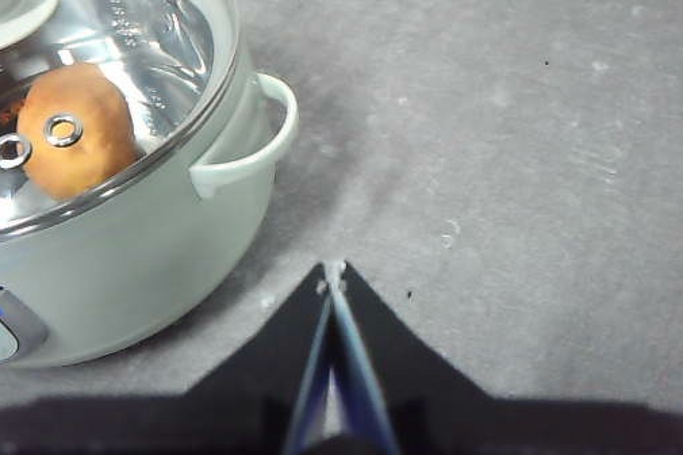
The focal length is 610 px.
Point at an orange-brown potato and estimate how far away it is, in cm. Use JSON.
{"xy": [92, 144], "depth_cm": 33.4}
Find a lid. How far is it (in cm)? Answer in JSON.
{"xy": [92, 41], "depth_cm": 41.1}
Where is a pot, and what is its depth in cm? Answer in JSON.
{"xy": [118, 257], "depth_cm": 28.4}
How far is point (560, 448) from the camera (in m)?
0.053
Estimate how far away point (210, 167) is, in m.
0.285
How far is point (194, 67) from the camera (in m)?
0.394
